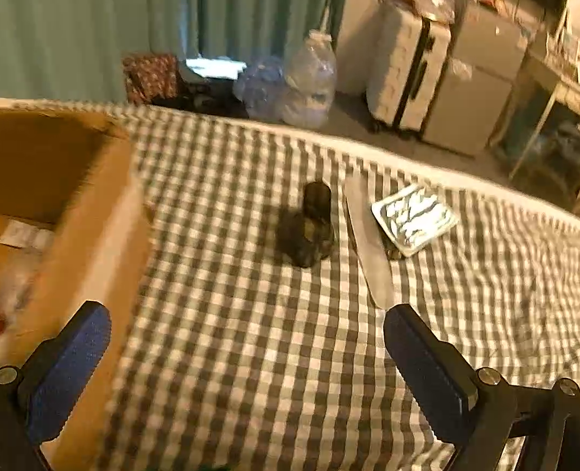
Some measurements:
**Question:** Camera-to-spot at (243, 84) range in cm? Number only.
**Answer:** 141

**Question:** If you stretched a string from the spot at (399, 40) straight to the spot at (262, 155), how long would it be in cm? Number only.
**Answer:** 124

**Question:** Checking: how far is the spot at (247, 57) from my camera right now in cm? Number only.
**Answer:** 179

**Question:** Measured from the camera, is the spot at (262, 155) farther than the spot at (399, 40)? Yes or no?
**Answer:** no

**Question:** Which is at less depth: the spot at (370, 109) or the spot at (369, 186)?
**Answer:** spot at (369, 186)

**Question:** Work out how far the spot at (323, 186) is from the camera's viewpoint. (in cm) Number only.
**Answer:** 31

